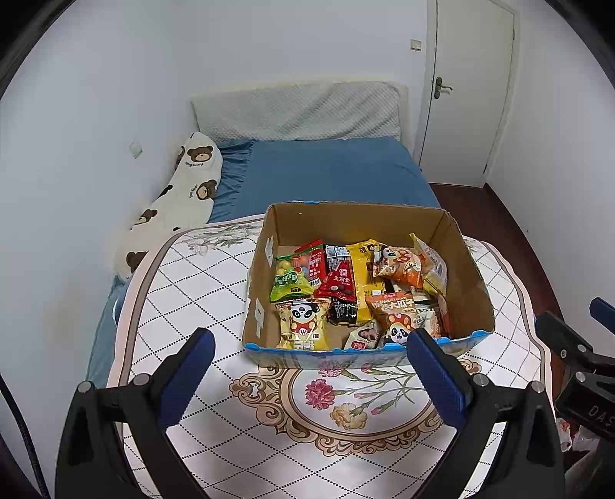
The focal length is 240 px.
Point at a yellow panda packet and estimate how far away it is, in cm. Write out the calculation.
Position in the image: (302, 318)
Opposite edges: (280, 324), (325, 324)
Apparent span = 325 - 280 = 45 px
Physical span ~ 6.6 cm
Distance from the camera = focal length * physical span / apparent span = 240 * 6.6 / 45 = 35.2 cm
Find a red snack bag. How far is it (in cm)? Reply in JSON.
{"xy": [338, 285], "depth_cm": 34.8}
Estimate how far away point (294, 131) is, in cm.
146.9
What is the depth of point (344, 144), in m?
1.41
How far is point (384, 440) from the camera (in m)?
0.25
